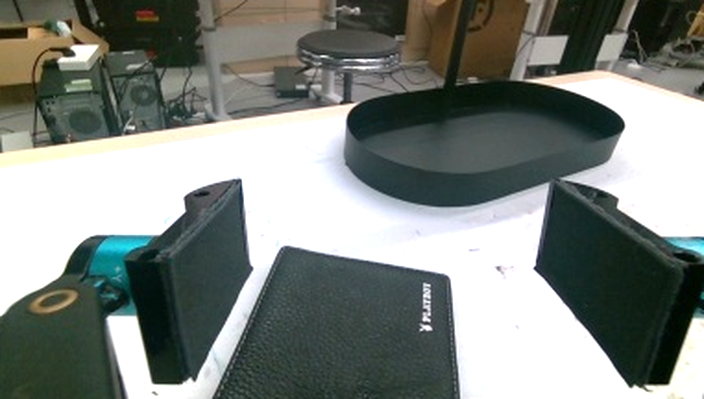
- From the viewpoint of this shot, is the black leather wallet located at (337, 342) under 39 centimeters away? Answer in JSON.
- {"estimate": true}
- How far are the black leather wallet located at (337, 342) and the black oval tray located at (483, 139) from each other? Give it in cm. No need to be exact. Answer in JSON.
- {"estimate_cm": 29}
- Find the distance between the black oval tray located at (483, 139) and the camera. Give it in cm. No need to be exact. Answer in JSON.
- {"estimate_cm": 40}
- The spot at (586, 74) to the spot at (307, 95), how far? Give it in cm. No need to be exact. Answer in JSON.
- {"estimate_cm": 171}
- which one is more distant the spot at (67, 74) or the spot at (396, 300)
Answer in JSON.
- {"estimate": "spot at (67, 74)"}
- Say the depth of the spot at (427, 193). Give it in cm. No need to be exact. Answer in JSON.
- {"estimate_cm": 30}
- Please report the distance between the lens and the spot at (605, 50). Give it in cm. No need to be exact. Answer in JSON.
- {"estimate_cm": 227}
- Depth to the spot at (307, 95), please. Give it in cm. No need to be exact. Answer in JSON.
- {"estimate_cm": 220}
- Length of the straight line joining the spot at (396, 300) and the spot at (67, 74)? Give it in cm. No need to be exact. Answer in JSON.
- {"estimate_cm": 146}
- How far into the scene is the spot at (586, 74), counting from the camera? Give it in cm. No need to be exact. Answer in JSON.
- {"estimate_cm": 65}
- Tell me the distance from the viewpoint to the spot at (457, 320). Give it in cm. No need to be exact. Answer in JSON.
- {"estimate_cm": 21}
